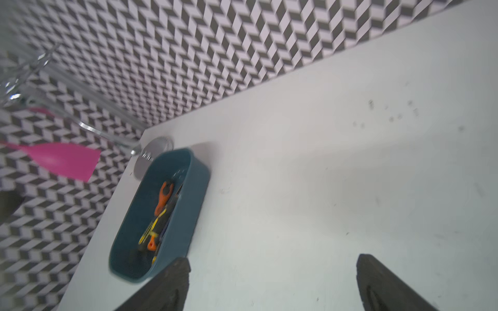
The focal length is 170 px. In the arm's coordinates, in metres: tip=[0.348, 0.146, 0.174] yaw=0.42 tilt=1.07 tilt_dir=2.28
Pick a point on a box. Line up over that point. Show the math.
Box: pixel (183, 215)
Where the gripper would land: (323, 269)
Offset right in the picture ≈ -0.236 m
Offset up in the picture ≈ 0.079 m
Picture right, in the arm's axes = (cos(yaw), sin(yaw)) = (cos(0.42), sin(0.42)) = (0.913, 0.408)
Picture up, in the arm's axes = (-sin(yaw), cos(yaw)) = (-0.408, 0.913)
Move = offset right · picture right + offset up · picture up = -0.236 · (0.913, 0.408) + 0.079 · (-0.408, 0.913) = (-0.248, -0.024) m
New position = tip + move = (0.348, 0.146) + (-0.248, -0.024) = (0.100, 0.122) m
Length of the move = √((-0.248)² + (-0.024)²) = 0.249 m
Lined up before the move (within 0.02 m)? 0.249 ≥ 0.02, so no
